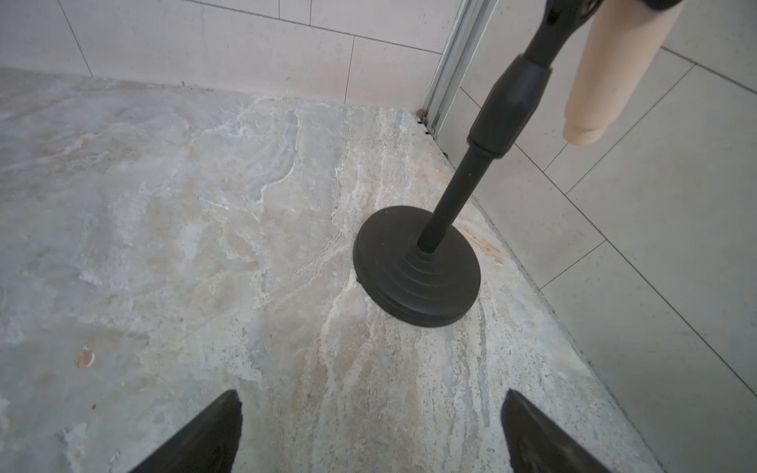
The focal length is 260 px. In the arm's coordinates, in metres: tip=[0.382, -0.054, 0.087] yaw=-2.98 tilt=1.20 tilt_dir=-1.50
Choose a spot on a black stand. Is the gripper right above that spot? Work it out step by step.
Black stand: pixel (418, 266)
Spot straight below the gripper: (337, 442)
Offset right in the image ≈ 0.057 m
Offset up in the image ≈ 0.117 m
Image right, in the arm's axes = (cos(yaw), sin(yaw)) = (cos(-2.98), sin(-2.98)) = (-0.987, -0.161)
Image up, in the arm's axes = (-sin(yaw), cos(yaw)) = (0.161, -0.987)
Move = offset right × image right + offset up × image up = 0.057 × (-0.987, -0.161) + 0.117 × (0.161, -0.987) = (-0.037, -0.125) m
Goal = tip + move = (0.382, -0.054) + (-0.037, -0.125) = (0.345, -0.179) m
Distance to move = √((-0.037)² + (-0.125)²) = 0.130 m
Lined up (within 0.02 m)? 0.130 ≥ 0.02, so no
